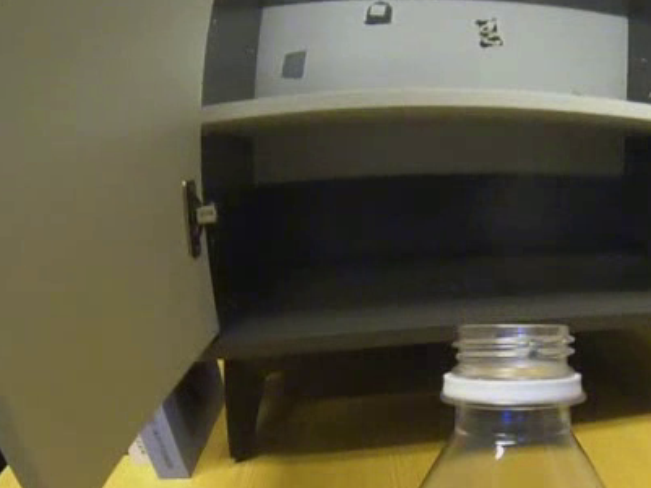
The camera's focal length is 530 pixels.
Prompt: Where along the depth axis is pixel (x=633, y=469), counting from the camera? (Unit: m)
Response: Approx. 0.306 m

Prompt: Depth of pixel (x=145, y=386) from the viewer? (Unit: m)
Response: Approx. 0.244 m

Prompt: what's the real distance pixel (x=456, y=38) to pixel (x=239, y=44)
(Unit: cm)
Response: Approx. 26.6 cm

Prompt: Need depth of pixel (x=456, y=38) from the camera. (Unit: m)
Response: Approx. 0.606 m

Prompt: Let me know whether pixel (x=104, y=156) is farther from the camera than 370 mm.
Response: Nope

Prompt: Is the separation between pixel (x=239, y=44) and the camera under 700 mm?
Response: Yep

